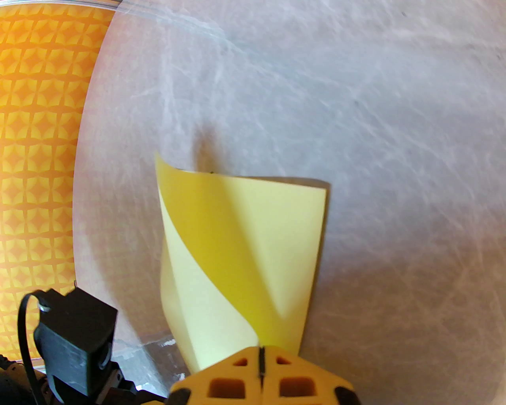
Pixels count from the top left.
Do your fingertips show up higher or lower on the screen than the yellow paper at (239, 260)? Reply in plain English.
In the image, the fingertips appear lower than the yellow paper at (239, 260).

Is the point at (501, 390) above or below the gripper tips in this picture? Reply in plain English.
The point at (501, 390) appears below the gripper tips in the picture.

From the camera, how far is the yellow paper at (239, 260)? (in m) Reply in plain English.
The camera is 0.100 meters from the yellow paper at (239, 260).

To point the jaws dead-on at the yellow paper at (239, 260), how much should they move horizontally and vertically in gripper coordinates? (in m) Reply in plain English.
The alignment correction needed for the yellow paper at (239, 260) in the gripper frame is 0.009 meters to the left and 0.024 meters up.

